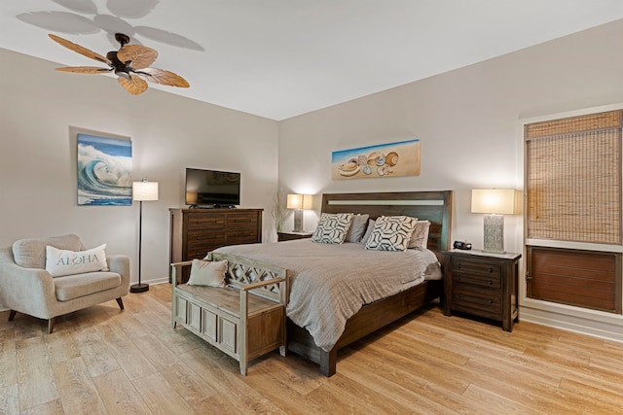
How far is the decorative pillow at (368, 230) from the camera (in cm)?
430.9
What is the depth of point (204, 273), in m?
3.04
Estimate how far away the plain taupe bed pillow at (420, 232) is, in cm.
385.4
